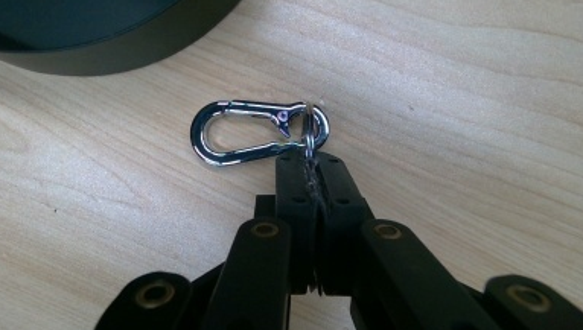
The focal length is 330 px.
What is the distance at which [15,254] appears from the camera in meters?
0.119

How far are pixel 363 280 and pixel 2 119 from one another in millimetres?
136

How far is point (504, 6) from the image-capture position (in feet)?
0.409

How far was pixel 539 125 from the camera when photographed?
127mm

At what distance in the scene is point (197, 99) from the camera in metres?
0.120

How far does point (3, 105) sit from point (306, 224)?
12.0cm

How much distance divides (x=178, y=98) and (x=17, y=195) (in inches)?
2.76

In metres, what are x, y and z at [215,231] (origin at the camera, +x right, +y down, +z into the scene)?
(-0.028, 0.025, 0.122)

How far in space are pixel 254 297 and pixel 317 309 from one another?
0.259ft

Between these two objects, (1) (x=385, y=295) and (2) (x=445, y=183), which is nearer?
(1) (x=385, y=295)

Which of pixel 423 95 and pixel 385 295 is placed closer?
pixel 385 295

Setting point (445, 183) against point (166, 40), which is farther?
point (445, 183)

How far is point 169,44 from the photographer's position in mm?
109

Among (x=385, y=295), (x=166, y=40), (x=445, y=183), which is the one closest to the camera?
(x=385, y=295)

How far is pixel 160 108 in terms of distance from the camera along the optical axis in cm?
12.0

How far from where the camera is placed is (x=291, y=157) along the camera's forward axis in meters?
0.106

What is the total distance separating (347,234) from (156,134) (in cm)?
8.0

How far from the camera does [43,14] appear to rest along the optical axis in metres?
0.115

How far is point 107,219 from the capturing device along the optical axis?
0.120 m

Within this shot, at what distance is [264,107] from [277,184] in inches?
1.65

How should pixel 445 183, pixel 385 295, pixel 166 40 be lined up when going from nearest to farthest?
1. pixel 385 295
2. pixel 166 40
3. pixel 445 183

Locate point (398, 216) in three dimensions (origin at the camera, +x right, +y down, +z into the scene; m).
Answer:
(0.040, 0.019, 0.125)

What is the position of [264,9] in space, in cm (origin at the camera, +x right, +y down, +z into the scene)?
(-1.0, -5.7, 12.0)
